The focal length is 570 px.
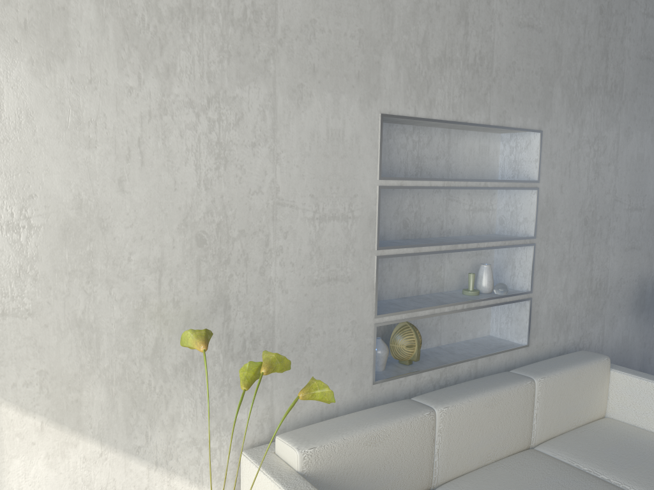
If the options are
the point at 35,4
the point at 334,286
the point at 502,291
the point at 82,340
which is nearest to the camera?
the point at 35,4

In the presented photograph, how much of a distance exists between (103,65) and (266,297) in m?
0.81

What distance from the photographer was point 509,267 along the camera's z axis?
268cm

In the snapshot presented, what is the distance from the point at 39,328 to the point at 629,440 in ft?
7.46

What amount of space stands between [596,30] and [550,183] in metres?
0.77

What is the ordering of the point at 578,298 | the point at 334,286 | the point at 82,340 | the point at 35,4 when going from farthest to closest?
1. the point at 578,298
2. the point at 334,286
3. the point at 82,340
4. the point at 35,4

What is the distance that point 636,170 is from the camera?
3.01 meters

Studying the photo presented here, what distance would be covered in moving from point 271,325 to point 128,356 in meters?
0.45

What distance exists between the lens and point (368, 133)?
1963 mm

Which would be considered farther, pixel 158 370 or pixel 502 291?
pixel 502 291

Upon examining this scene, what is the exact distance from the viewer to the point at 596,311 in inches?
116

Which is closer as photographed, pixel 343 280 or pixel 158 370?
pixel 158 370

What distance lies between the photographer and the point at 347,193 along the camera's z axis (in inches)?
76.3

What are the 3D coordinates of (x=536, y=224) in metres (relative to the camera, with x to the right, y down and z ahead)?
(0.95, -0.09, 2.56)

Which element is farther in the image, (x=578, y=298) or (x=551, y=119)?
(x=578, y=298)

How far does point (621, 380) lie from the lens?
259cm

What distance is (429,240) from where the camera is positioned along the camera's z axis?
2.39m

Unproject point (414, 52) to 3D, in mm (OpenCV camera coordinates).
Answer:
(317, -694, 2042)

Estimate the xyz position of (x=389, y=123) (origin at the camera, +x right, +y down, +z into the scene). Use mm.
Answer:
(251, -491, 2286)

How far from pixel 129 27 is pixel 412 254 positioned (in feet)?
4.01

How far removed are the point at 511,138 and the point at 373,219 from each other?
3.32 feet

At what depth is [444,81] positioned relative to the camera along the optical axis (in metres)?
2.14

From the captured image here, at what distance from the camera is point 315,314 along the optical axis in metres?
1.92
